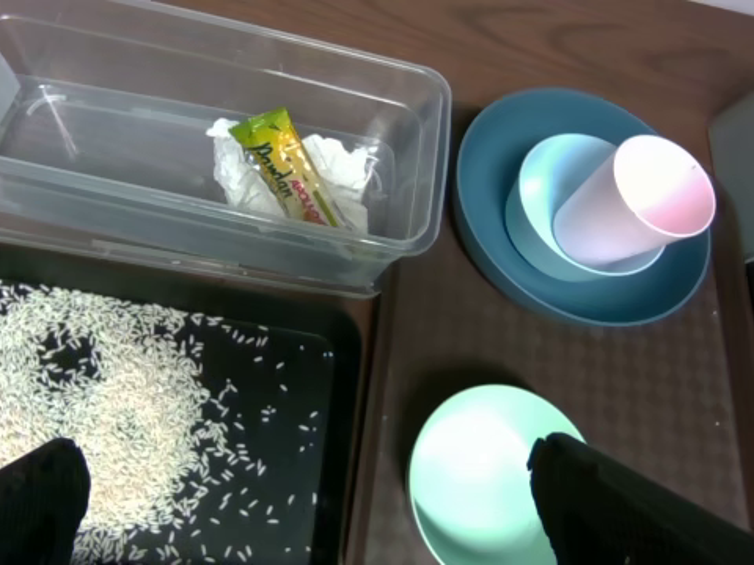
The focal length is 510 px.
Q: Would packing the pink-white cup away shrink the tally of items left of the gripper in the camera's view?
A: no
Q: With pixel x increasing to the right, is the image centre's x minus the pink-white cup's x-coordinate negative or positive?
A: negative
